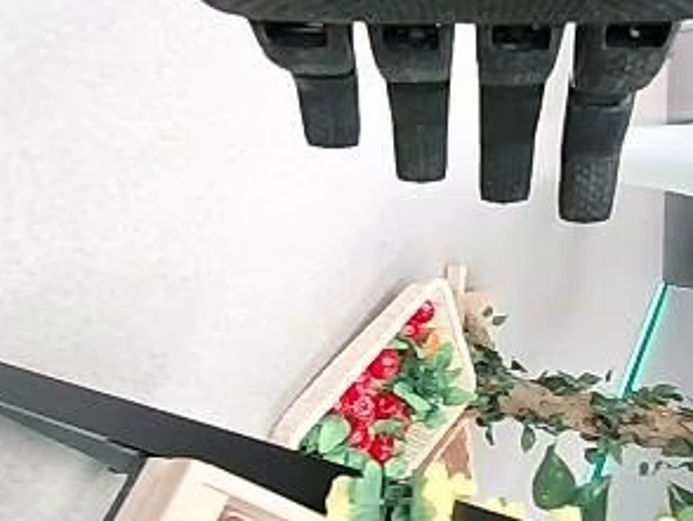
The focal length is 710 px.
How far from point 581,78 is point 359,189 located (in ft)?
3.50

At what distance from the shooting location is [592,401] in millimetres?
1326

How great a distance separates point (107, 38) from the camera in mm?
788

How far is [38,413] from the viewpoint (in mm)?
580

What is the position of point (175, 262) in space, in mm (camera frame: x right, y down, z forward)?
(-200, 1, 910)

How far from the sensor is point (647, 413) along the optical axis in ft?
4.12

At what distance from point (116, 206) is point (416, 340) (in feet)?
2.10

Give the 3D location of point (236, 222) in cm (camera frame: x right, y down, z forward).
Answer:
(-13.8, -5.2, 97.8)

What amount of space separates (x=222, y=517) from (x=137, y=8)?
579 mm

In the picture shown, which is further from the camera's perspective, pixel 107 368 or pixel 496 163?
pixel 107 368

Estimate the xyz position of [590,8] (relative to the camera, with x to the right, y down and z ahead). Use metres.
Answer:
(0.027, -0.028, 0.077)

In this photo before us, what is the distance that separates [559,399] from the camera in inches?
53.39

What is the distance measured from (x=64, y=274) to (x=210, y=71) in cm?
29.4

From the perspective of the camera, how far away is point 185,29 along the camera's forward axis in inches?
33.93

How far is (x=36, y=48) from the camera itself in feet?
2.41

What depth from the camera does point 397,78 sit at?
139 millimetres

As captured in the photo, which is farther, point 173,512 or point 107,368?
point 107,368

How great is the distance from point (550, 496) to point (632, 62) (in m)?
0.43

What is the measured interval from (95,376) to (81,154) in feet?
0.80

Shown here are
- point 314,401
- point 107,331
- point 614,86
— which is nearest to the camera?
point 614,86

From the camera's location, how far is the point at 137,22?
81.4 centimetres

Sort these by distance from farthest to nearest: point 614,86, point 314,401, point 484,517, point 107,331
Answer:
point 314,401, point 107,331, point 484,517, point 614,86

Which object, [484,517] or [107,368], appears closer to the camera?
[484,517]
